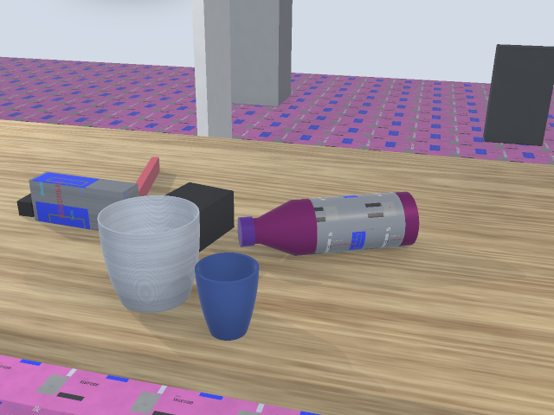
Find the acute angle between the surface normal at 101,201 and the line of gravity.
90 degrees
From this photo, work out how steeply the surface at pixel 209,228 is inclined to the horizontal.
90 degrees
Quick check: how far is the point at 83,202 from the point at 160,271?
8.3 inches
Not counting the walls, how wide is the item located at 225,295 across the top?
1.8 inches
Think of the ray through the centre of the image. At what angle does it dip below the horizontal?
23 degrees
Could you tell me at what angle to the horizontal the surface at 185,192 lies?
0 degrees
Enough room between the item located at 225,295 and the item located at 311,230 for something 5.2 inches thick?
no
